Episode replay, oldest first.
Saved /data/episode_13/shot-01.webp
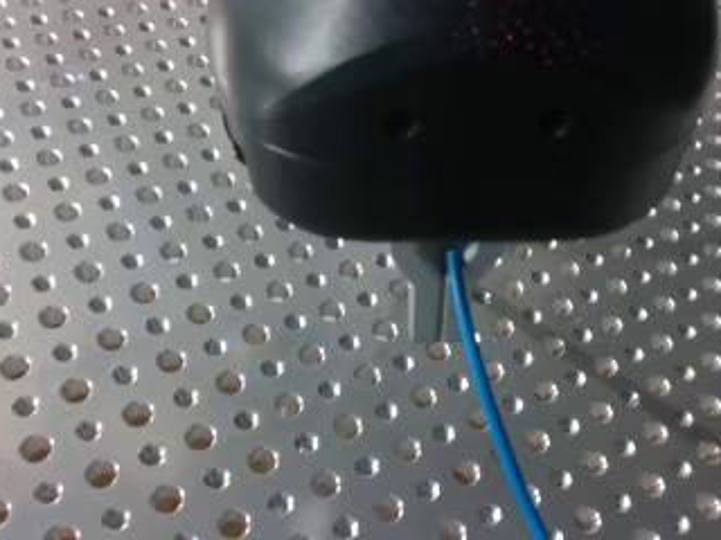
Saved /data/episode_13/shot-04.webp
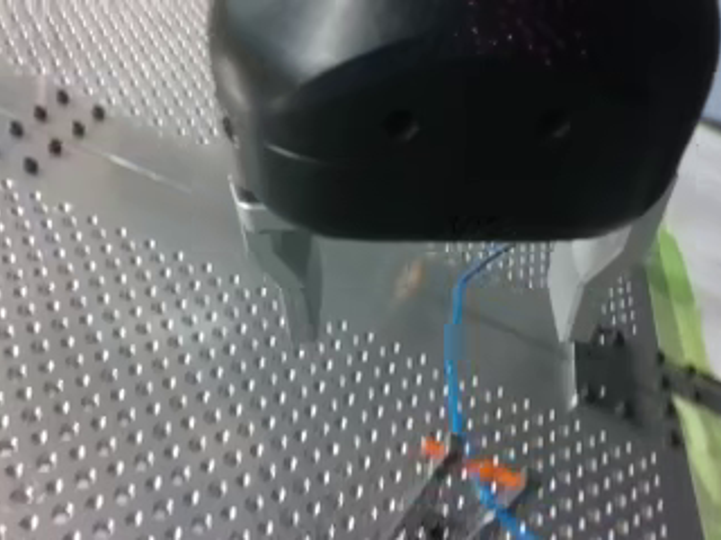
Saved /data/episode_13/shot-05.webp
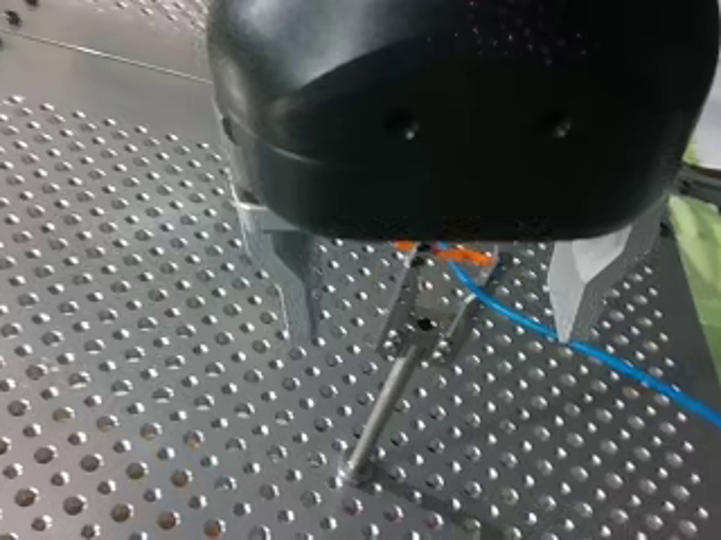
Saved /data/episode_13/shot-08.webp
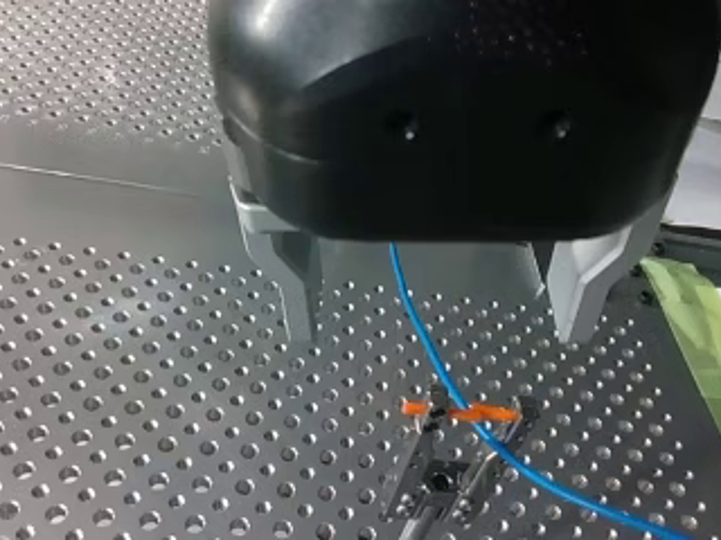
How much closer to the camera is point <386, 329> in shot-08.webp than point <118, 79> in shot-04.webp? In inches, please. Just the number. 7.1
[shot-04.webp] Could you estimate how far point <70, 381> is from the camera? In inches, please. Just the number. 14.6
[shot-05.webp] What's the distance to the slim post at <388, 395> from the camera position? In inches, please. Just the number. 11.0
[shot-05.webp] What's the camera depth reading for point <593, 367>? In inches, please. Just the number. 16.1
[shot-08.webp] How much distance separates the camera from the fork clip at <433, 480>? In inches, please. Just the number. 8.7
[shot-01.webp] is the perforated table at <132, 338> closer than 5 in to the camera No.
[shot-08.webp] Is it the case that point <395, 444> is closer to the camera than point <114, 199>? Yes.
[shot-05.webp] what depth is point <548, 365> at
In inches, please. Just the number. 15.9
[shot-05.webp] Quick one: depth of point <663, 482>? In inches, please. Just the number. 14.5
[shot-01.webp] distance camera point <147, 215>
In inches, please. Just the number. 10.0
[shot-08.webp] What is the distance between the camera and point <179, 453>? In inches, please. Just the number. 13.4
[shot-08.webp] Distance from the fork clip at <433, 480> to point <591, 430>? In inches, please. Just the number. 8.3
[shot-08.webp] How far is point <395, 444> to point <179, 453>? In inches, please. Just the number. 4.4
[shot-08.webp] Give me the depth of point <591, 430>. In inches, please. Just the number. 15.6
